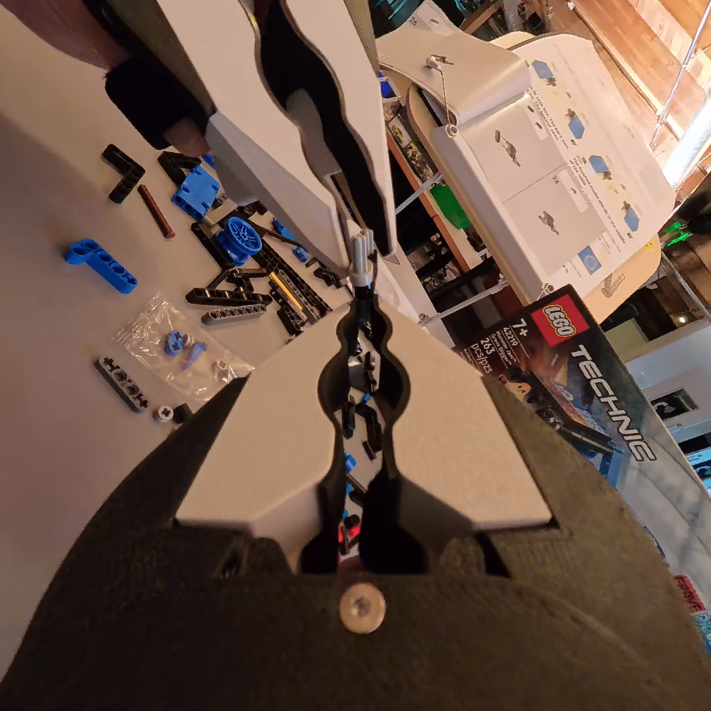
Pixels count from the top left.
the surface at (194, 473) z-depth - 7 cm
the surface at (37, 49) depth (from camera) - 24 cm
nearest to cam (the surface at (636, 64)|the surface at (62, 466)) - the surface at (62, 466)
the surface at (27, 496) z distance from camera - 14 cm
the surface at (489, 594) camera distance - 5 cm
